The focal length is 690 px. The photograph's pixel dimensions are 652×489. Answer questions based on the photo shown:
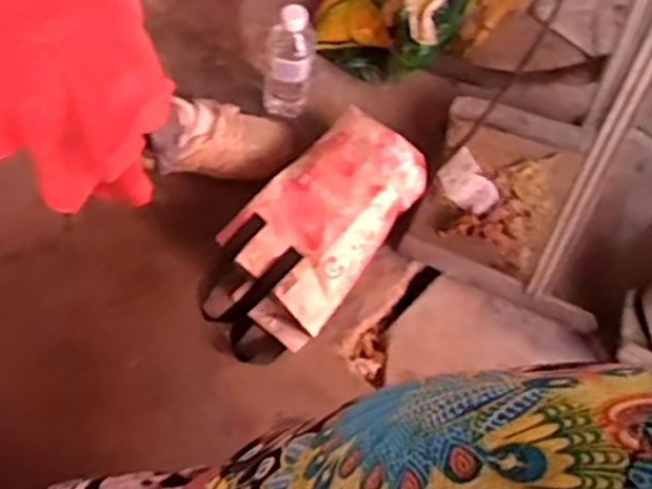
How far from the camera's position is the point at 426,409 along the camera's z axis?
0.844ft

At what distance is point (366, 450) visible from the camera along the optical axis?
0.263 meters

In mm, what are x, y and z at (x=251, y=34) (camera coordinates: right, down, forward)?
(-122, -342, 1100)

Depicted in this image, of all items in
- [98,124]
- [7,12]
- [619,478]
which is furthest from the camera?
[98,124]

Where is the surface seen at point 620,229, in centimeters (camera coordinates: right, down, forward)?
(41.1, -2.4, 106.0)

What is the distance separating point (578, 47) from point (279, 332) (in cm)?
69.0

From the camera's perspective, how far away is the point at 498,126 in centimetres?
108.6

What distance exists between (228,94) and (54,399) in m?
0.531

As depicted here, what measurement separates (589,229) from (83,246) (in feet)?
2.391

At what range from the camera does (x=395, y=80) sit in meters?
1.064

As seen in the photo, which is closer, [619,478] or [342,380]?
[619,478]

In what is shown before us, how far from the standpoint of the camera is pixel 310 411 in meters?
0.928

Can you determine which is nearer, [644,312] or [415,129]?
[644,312]

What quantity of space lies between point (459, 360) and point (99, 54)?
2.082 ft

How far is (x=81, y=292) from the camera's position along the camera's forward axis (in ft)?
3.006

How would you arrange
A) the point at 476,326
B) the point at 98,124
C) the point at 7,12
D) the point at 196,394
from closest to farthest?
1. the point at 7,12
2. the point at 98,124
3. the point at 196,394
4. the point at 476,326

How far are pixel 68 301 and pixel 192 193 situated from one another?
246 mm

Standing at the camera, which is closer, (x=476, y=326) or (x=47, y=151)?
(x=47, y=151)

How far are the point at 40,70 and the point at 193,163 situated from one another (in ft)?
1.341

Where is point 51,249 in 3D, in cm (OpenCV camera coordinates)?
(-39.0, 0.8, 93.5)

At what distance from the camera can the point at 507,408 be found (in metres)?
0.234

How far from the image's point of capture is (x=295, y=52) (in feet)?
3.094

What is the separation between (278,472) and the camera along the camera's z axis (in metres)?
0.307
